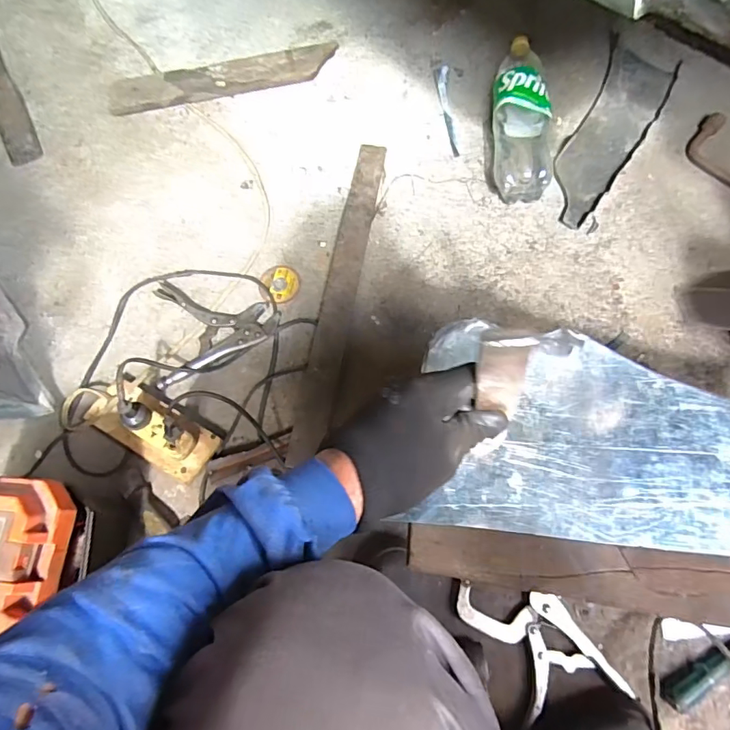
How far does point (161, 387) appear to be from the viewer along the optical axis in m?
0.755

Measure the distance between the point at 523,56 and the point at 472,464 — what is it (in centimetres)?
83.9

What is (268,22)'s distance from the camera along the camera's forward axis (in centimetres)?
102.1

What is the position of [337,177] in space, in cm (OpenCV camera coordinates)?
(-5.1, -34.7, 89.2)

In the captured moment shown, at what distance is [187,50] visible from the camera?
3.325ft

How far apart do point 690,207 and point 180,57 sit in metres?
1.037

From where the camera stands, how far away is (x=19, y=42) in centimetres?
103.9

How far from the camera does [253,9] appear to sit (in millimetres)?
1034

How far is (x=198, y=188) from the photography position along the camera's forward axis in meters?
0.884

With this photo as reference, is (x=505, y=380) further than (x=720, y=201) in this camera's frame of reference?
No

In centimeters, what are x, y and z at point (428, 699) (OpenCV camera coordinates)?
(2.7, 14.5, 20.9)

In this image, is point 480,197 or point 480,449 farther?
point 480,197

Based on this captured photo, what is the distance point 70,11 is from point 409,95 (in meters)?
0.787

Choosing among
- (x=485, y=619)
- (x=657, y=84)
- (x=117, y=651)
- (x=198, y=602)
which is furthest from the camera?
(x=657, y=84)

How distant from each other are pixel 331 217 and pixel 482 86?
16.27 inches

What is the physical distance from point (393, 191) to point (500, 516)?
0.642 m

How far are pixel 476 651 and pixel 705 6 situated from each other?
698mm

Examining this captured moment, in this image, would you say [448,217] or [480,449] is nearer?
[480,449]

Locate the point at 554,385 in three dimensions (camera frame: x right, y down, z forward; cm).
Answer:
(17.8, 2.0, 45.3)

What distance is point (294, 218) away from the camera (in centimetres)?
86.2

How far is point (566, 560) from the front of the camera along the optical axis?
40.5 cm

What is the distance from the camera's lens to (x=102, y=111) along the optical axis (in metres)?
0.971

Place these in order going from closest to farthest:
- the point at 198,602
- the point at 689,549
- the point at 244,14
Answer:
the point at 198,602
the point at 689,549
the point at 244,14
